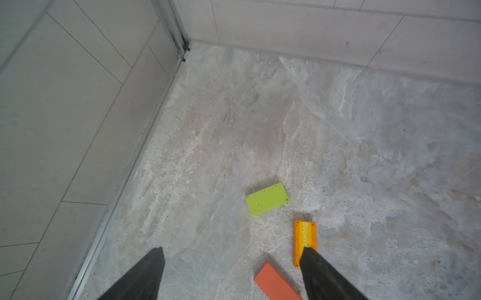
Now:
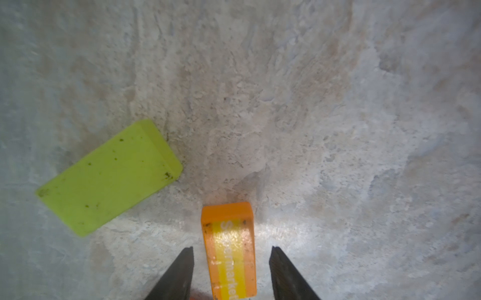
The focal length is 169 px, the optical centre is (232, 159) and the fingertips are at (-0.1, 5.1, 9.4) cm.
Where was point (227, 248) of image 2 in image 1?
[304, 236]
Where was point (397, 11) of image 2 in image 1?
[362, 165]
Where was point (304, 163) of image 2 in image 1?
[336, 210]
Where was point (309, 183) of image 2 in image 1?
[339, 220]
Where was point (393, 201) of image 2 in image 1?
[386, 240]
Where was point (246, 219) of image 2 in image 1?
[313, 223]
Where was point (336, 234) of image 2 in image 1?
[359, 253]
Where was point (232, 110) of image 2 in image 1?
[307, 185]
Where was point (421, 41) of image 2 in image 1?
[374, 174]
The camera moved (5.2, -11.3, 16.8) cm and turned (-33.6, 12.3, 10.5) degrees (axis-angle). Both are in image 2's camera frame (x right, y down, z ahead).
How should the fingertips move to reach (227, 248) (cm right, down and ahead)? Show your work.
Match in image 1: (304, 236)
Lens distortion: small
With the camera's turn undone = (304, 236) rotated by (33.6, -12.3, -10.5) degrees = (263, 121)
Disparity in y = 121 - 248 = -127 px
Pixels from centre = 121 - 159 = -38 px
Depth = (focal length × move down - pixels from centre × move ahead) / disparity = (169 × (-11.3) - (-38) × 16.8) / (-127) = (-1909.7 - (-638.4)) / (-127) = -1271.3 / (-127) = 10.0 cm
Right of the camera ≈ -0.3 cm
Down from the camera ≈ 5.0 cm
From the fingertips = (right, down, depth) - fingertips = (-0.3, 5.0, 10.0) - (-0.1, 5.1, 9.4) = (-0.2, -0.1, 0.6) cm
Between the fingers? maybe
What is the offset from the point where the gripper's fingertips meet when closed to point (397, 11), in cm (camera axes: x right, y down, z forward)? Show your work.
Match in image 1: (362, 165)
Lens distortion: small
With the camera's turn undone = (362, 165) rotated by (33.6, -12.3, -10.5) degrees = (320, 38)
Disparity in x = 320 - 397 = -77 px
Pixels from centre = 320 - 232 = 88 px
Depth = (focal length × move right - pixels from centre × move ahead) / disparity = (169 × 5.2 - 88 × 16.8) / (-77) = (878.8 - 1478.4) / (-77) = -599.6 / (-77) = 7.8 cm
Right of the camera ≈ 7.6 cm
Down from the camera ≈ -6.4 cm
From the fingertips = (right, down, depth) - fingertips = (7.6, -6.4, 7.8) - (-0.1, 5.1, 9.4) = (7.7, -11.5, -1.6) cm
Between the fingers? no
